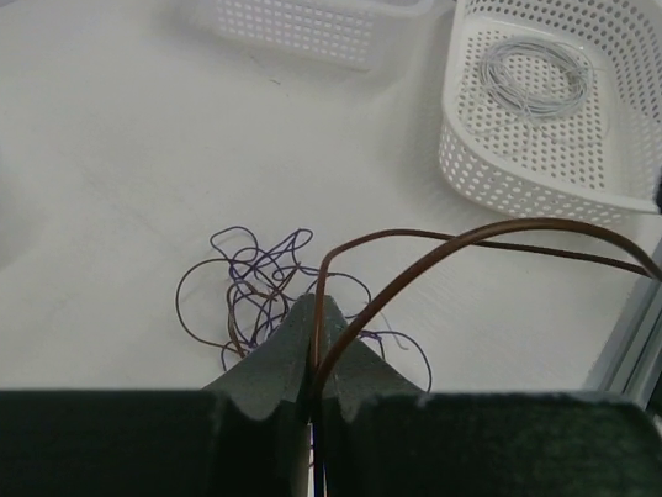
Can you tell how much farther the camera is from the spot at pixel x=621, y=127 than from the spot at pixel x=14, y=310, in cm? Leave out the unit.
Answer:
18.3
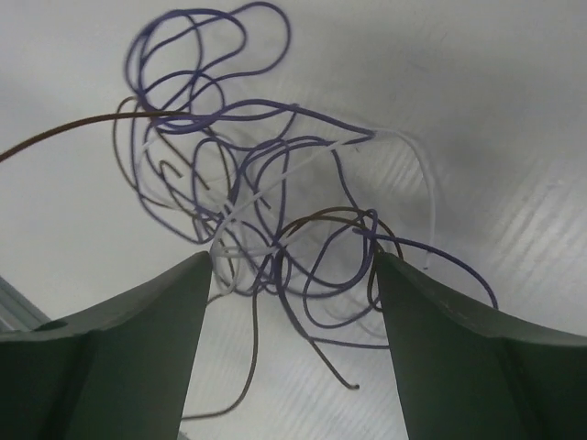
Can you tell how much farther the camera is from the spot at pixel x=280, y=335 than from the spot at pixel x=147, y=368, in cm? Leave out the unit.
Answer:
11.7
